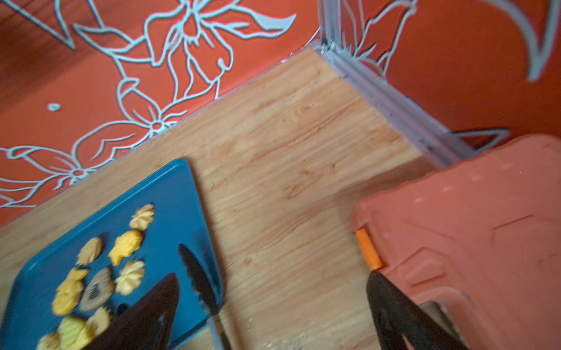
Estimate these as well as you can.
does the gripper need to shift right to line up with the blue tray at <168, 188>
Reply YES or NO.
NO.
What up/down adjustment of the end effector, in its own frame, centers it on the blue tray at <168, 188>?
Down 4.0 in.
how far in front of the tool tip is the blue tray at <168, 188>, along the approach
9.7 in.
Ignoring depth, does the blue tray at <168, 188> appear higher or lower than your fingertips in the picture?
Higher.
